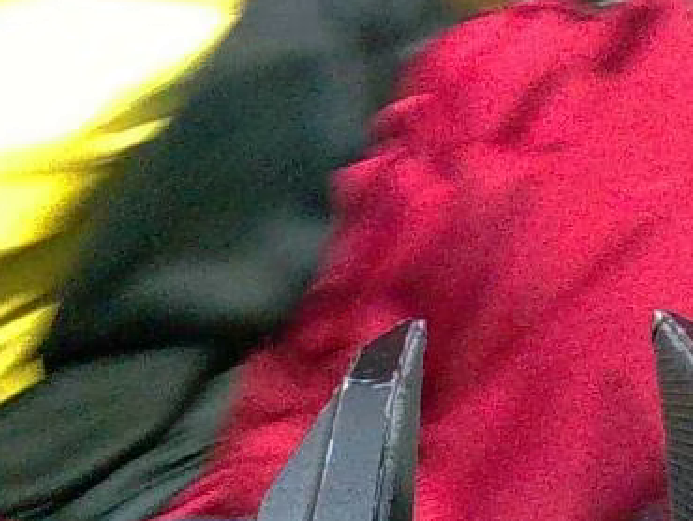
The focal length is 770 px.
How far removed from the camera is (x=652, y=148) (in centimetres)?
14.6

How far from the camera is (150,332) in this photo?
0.617 feet

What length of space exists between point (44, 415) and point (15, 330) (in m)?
0.021

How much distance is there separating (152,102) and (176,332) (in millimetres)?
54

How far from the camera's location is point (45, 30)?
174 millimetres

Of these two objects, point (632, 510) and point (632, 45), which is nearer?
point (632, 510)

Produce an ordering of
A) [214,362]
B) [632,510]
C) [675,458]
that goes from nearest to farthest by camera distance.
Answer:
[675,458] → [632,510] → [214,362]

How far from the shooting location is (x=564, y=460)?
0.128 meters

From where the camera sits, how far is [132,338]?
0.189 meters

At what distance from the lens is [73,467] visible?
0.184m

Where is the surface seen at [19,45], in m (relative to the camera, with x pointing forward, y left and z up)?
(0.172, 0.069, 0.046)

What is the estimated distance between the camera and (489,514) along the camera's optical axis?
135mm

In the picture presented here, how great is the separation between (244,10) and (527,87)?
0.224 ft

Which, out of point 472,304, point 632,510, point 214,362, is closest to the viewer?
point 632,510

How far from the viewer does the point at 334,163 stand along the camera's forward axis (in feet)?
0.603

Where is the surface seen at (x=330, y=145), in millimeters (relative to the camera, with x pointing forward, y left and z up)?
(184, 4, 27)

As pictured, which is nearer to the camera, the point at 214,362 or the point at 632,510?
the point at 632,510

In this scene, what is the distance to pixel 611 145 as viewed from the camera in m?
0.151

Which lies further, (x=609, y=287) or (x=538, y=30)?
(x=538, y=30)

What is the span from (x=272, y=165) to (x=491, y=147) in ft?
0.166

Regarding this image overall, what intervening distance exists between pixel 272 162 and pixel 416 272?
0.144 ft

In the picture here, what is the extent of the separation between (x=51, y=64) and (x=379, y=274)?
83mm

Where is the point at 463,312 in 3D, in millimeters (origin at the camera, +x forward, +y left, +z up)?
(159, -25, -11)
